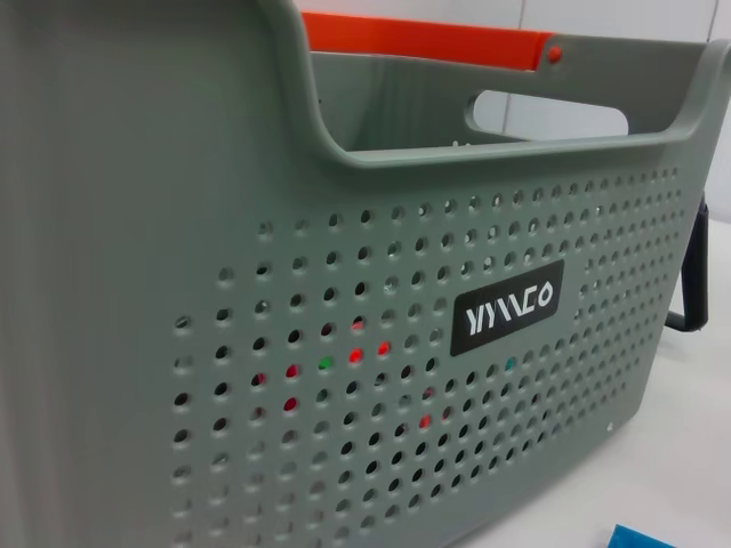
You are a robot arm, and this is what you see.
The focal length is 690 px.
Q: The spot at (447, 405) is how far from the camera? Use a full sentence.
A: Relative to the camera, the spot at (447, 405) sits at a depth of 230 mm.
Q: Estimate the camera's range to the spot at (295, 445). Use a full sentence.
A: In camera coordinates, the spot at (295, 445) has a depth of 194 mm.
Q: State how much farther from the camera the spot at (352, 134) is than the spot at (668, 271). Use a full sentence.
A: The spot at (352, 134) is more remote from the camera than the spot at (668, 271) by 159 mm.
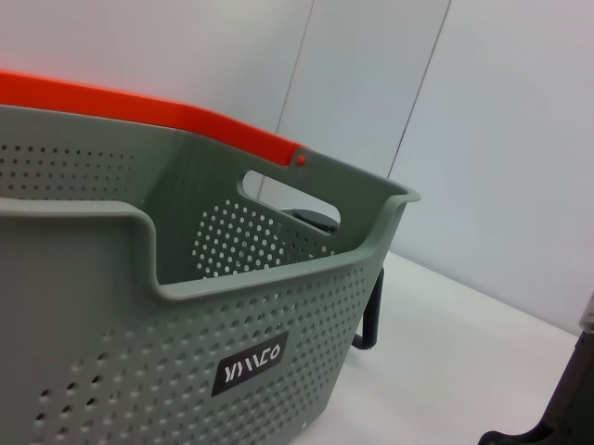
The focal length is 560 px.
Q: The spot at (183, 345) is how far from the camera? Use a full sentence.
A: Relative to the camera, the spot at (183, 345) sits at a depth of 249 mm.
Q: Estimate the camera's range to the spot at (159, 380). Use a full sentence.
A: In camera coordinates, the spot at (159, 380) has a depth of 247 mm.
Q: State how much farther from the camera the spot at (501, 46) is than the spot at (98, 110). Use a full sentence.
A: The spot at (501, 46) is more remote from the camera than the spot at (98, 110) by 425 mm.
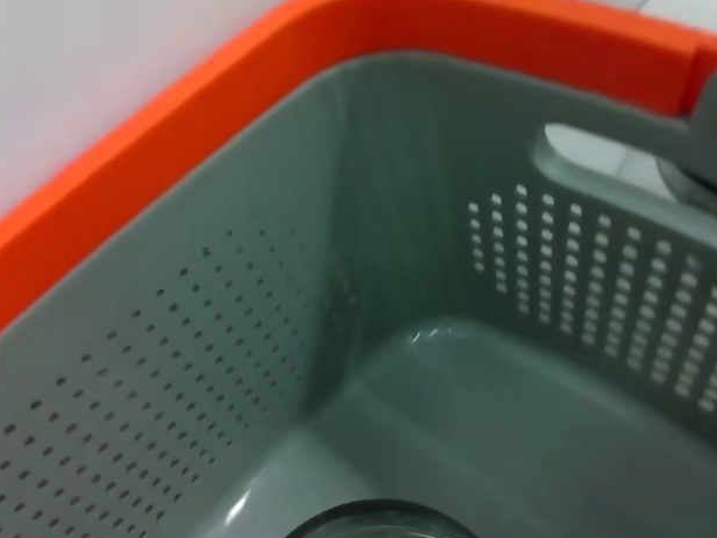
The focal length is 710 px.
Q: The spot at (34, 368) is how far from the camera? Use a full sentence.
A: Relative to the camera, the spot at (34, 368) sits at a depth of 214 mm.
Q: Estimate the camera's range to the spot at (451, 392). Use a full sentence.
A: In camera coordinates, the spot at (451, 392) has a depth of 340 mm.
Q: State how much farther from the camera the spot at (497, 313) is than the spot at (149, 362). Use a full sentence.
A: The spot at (497, 313) is more remote from the camera than the spot at (149, 362) by 82 mm.
